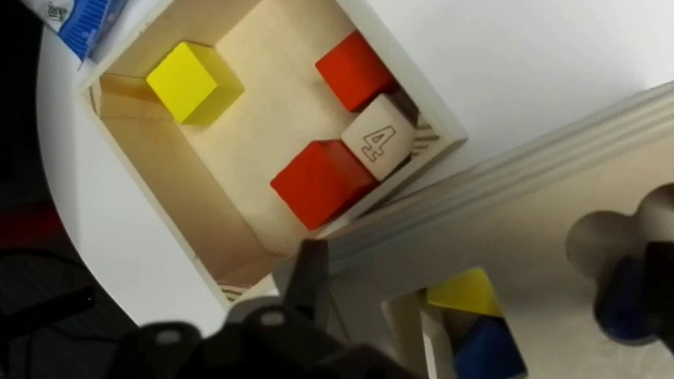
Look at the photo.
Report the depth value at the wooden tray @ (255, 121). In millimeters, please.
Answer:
323 millimeters.
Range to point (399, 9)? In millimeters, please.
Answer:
294 millimeters.
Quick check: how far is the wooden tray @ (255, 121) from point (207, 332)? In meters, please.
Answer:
0.13 meters.
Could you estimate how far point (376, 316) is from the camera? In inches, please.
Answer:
7 inches.
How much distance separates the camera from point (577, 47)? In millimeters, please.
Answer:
270 millimeters.
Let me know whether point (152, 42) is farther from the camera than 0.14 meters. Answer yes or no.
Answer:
Yes.
